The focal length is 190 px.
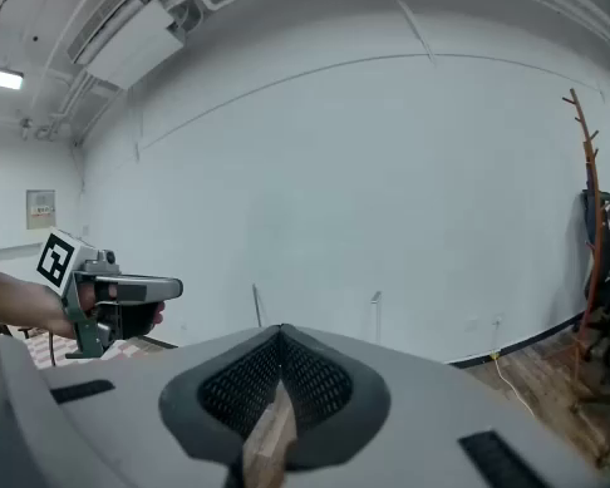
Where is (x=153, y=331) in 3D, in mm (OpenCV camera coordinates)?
(-1554, 961, 1559)

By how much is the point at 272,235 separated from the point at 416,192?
87.1cm

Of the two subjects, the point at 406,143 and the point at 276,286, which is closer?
the point at 406,143

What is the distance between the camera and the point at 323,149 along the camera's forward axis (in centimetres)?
103.4

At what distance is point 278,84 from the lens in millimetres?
1007

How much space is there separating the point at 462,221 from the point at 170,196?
2.029 metres

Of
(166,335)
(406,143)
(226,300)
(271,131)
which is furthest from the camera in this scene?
(166,335)

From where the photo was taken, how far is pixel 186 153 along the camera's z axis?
1198 mm

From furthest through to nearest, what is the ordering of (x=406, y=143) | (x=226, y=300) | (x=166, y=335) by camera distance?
1. (x=166, y=335)
2. (x=226, y=300)
3. (x=406, y=143)

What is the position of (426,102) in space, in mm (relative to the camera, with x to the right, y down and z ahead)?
(741, -816, 867)

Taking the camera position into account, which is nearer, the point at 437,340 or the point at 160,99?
the point at 437,340

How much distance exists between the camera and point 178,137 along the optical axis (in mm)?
1192

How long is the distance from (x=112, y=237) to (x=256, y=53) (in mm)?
2329

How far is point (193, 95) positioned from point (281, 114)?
83.3 cm

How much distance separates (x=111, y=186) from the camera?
1.419 metres

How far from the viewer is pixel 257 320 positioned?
50.27 inches

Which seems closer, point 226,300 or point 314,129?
point 314,129

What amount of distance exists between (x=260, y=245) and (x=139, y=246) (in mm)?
1292

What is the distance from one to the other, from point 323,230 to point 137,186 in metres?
1.740

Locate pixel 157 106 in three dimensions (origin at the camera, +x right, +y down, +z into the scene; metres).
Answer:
(-1.338, -1.269, 1.187)

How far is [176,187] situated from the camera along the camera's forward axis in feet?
4.120

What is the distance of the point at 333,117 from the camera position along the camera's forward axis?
3.256ft

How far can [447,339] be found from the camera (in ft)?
3.380
